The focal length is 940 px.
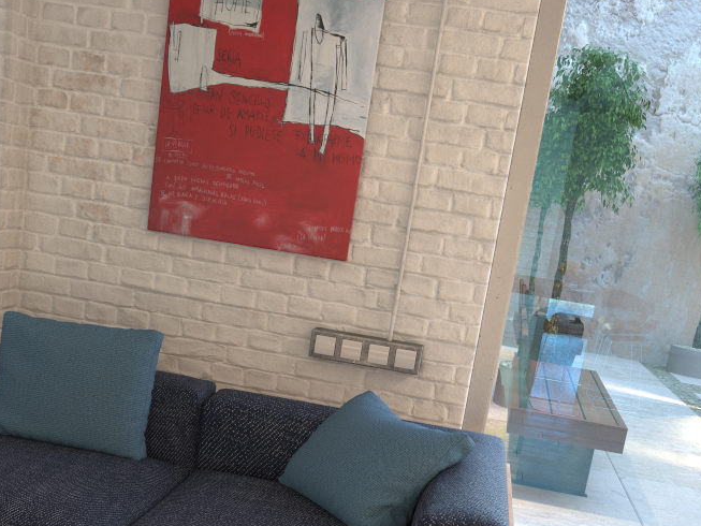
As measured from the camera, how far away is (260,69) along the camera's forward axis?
3406mm

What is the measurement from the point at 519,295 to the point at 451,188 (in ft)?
1.51

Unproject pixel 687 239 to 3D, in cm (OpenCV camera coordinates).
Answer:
(117, -7, 334)

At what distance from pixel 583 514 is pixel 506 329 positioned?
760mm

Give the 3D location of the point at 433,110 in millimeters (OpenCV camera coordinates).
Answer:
(282, -511, 3358)

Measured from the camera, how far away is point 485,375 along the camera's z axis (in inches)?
134

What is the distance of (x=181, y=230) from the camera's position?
347cm

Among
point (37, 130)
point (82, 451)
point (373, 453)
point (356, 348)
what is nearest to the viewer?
point (373, 453)

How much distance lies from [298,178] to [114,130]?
0.71m

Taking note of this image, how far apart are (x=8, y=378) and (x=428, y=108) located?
1.67 m

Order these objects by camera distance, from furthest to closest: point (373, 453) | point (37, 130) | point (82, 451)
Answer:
point (37, 130) > point (82, 451) > point (373, 453)

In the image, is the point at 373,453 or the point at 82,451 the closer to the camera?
the point at 373,453

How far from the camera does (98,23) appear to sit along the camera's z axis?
11.6ft

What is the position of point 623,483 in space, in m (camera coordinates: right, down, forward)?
(1.01, 0.81, 3.39)

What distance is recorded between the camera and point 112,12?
138 inches

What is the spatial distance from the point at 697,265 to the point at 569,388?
61 cm

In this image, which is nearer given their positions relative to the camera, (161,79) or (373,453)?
(373,453)

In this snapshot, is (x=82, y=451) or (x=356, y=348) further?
(x=356, y=348)

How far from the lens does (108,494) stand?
8.46 ft

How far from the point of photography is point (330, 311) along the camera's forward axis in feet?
11.3

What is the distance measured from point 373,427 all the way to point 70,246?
58.8 inches

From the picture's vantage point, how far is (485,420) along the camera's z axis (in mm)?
3398

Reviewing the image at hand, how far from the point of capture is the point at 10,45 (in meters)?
3.40
